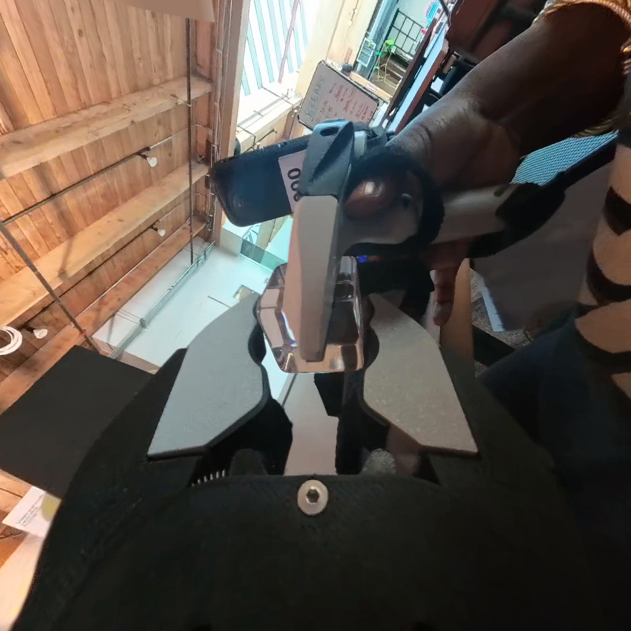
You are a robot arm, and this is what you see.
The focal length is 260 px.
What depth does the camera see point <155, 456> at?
Roughly 0.060 m from the viewpoint.
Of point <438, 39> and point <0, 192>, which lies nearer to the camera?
Point <438, 39>.
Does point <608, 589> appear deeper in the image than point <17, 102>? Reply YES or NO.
NO
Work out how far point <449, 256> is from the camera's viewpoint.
Around 0.155 m.
